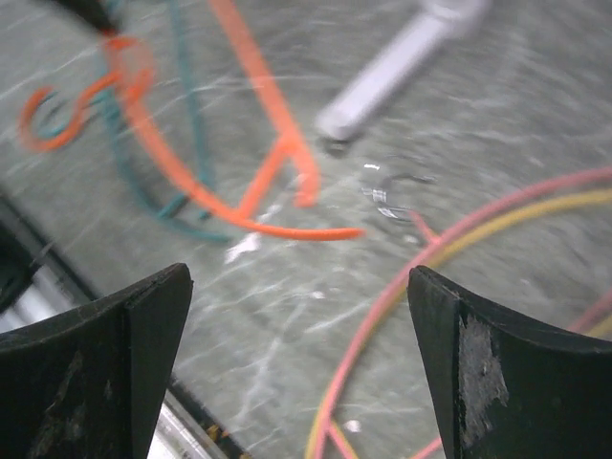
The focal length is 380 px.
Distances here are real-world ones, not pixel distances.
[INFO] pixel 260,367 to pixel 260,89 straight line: 27.6cm.
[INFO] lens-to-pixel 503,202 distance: 32.0cm.
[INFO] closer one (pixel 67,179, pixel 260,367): Pixel 260,367.
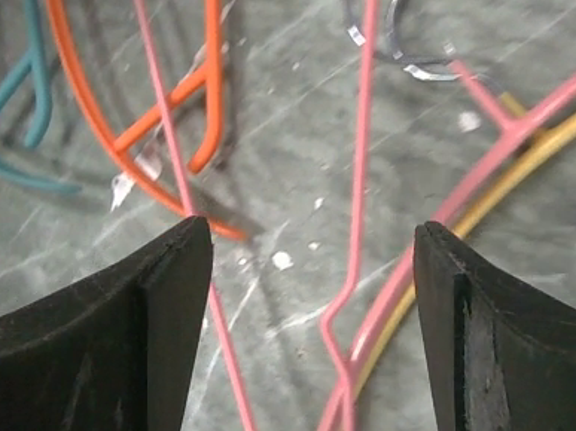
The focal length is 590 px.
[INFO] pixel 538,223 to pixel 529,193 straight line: 1.1cm.
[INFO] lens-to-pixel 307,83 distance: 24.3cm.
